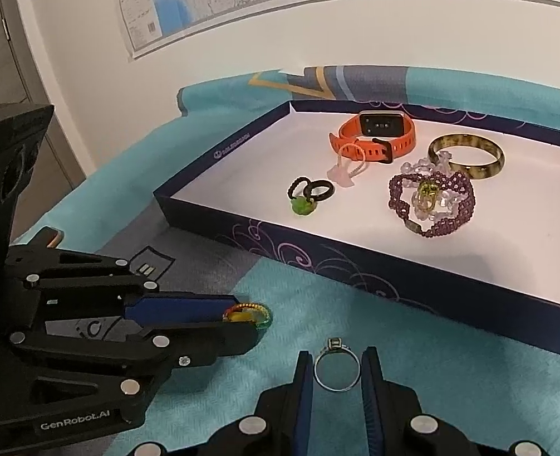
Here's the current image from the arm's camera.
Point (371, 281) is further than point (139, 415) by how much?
Point (371, 281) is farther by 5.6cm.
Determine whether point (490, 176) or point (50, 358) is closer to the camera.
It's point (50, 358).
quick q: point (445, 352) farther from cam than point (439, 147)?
no
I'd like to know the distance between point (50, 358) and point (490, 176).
27.5cm or so.
